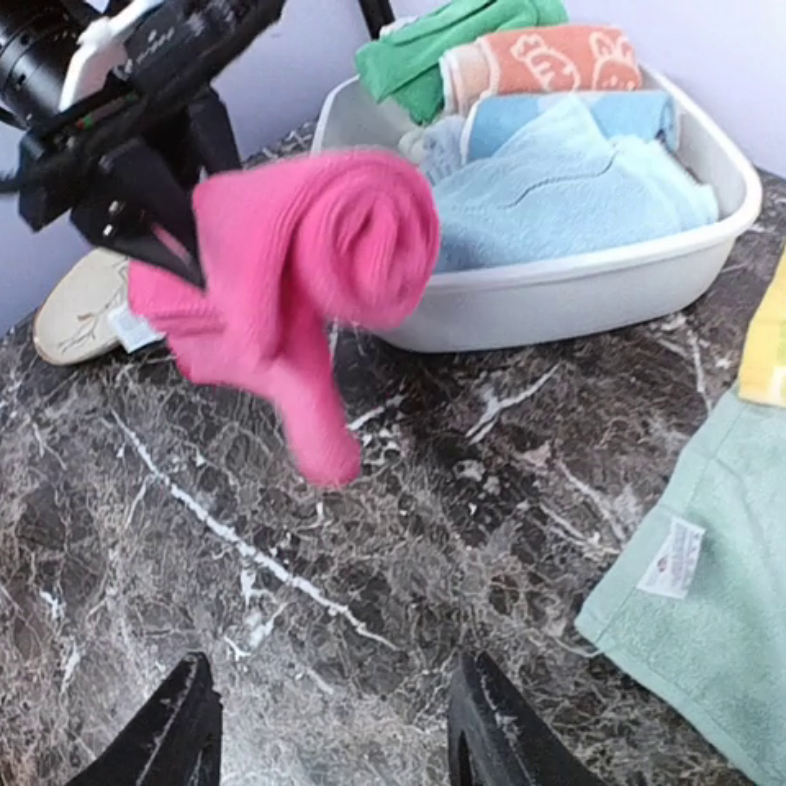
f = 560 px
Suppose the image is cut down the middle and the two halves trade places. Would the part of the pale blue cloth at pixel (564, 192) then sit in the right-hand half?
no
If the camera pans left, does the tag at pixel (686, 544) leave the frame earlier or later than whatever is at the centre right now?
earlier
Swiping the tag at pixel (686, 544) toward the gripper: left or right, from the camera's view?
left
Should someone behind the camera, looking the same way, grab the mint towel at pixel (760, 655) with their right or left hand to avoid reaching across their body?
right
